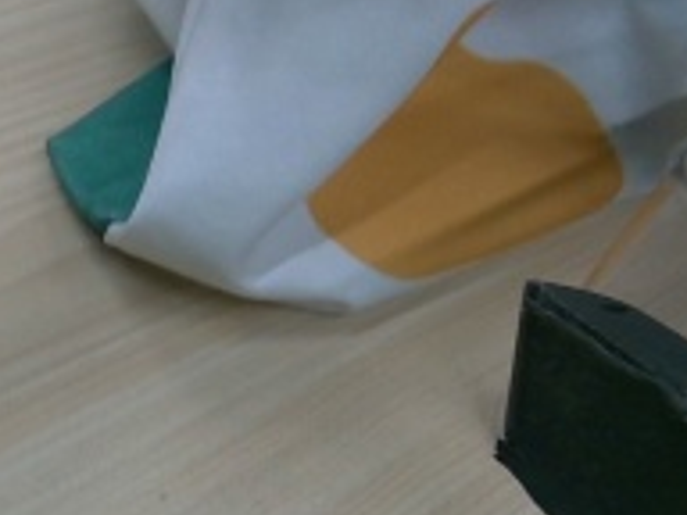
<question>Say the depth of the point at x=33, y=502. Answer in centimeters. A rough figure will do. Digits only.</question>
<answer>15</answer>
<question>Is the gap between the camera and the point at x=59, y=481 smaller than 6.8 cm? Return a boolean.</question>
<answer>False</answer>
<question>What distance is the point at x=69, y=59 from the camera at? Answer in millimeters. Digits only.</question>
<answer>256</answer>
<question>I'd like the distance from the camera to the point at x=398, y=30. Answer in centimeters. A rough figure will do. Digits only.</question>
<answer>18</answer>
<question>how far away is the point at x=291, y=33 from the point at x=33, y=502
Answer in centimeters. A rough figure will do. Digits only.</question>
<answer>12</answer>
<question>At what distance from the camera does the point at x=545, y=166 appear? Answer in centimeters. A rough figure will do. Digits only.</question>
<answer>23</answer>
